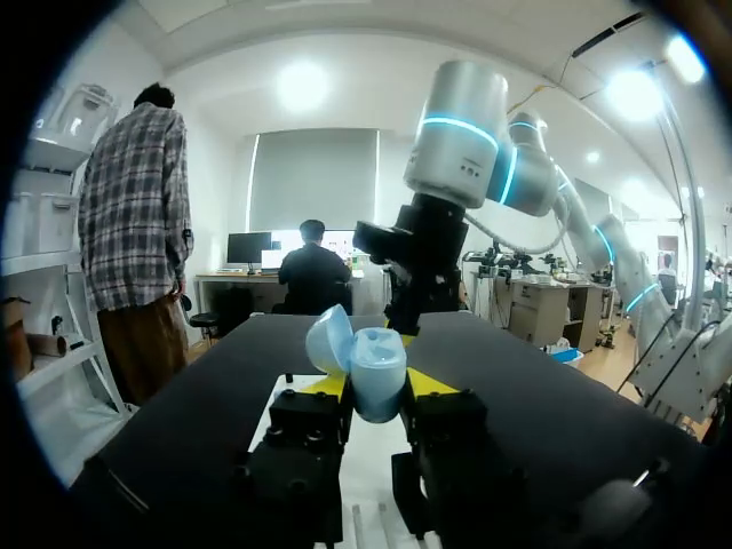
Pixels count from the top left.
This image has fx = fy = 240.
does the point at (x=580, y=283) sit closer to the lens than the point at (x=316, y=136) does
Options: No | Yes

Yes

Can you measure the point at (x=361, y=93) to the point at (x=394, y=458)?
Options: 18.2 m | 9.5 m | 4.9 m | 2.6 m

2.6 m

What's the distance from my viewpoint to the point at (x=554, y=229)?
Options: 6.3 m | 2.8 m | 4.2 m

2.8 m

